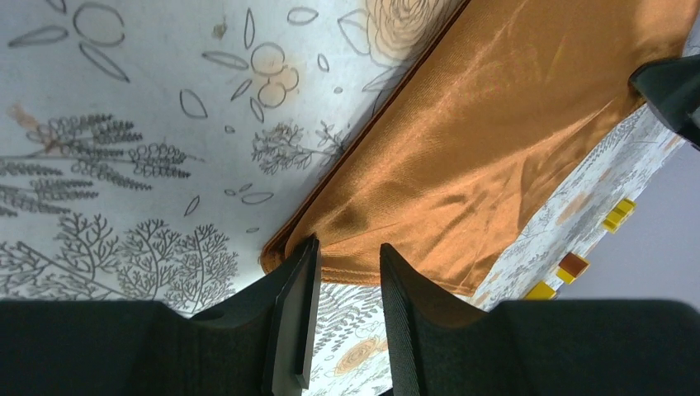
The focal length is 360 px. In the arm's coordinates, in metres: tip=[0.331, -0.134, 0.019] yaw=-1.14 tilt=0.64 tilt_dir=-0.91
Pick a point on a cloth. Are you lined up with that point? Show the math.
Cloth: pixel (508, 103)
Going straight down, the gripper lands at: (336, 236)
Offset right in the image: about 0.101 m
Offset up in the image: about 0.034 m
Image right, in the arm's axes = (cos(yaw), sin(yaw)) = (cos(-1.14), sin(-1.14)) = (0.418, -0.909)
Image up, in the arm's axes = (-sin(yaw), cos(yaw)) = (0.909, 0.418)
Move = offset right * image right + offset up * image up = 0.101 * (0.418, -0.909) + 0.034 * (0.909, 0.418) = (0.073, -0.078) m
Target = tip + move = (0.331, -0.134) + (0.073, -0.078) = (0.404, -0.212) m
Distance to move = sqrt(0.073^2 + (-0.078)^2) = 0.107 m
Lined up (within 0.02 m)? 0.107 >= 0.02, so no
